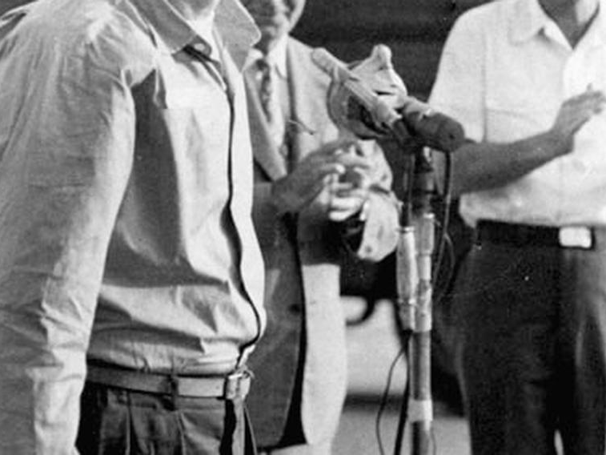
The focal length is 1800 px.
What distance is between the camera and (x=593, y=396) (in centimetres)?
357

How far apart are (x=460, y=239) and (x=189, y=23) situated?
7.36 feet

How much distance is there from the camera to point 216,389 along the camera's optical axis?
222 centimetres

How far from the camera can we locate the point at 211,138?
6.96 feet

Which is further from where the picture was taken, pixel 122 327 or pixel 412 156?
pixel 412 156

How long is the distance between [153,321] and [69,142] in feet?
1.00

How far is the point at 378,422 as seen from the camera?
11.1 ft

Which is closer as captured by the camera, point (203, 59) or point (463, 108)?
point (203, 59)

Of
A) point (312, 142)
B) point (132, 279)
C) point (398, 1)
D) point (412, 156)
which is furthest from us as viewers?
point (398, 1)

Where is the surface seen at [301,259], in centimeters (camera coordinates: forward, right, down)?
(342, 0, 6)

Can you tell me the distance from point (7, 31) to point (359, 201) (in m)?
1.42

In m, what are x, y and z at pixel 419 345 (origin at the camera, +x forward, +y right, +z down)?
(2.86, 0.19, 0.19)

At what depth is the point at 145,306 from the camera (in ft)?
6.86

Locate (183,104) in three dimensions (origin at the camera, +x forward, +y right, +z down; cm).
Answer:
(206, -14, -14)

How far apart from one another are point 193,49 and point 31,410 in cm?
54

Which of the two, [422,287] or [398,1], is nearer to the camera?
[422,287]

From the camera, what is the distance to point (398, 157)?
3921 millimetres

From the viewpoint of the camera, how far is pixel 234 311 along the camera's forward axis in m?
2.18

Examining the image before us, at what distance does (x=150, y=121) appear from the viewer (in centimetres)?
201

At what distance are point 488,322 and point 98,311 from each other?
66.5 inches

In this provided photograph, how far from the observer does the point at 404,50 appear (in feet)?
16.7

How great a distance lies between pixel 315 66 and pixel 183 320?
1.40m

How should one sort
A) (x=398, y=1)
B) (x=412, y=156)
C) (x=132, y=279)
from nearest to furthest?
(x=132, y=279)
(x=412, y=156)
(x=398, y=1)
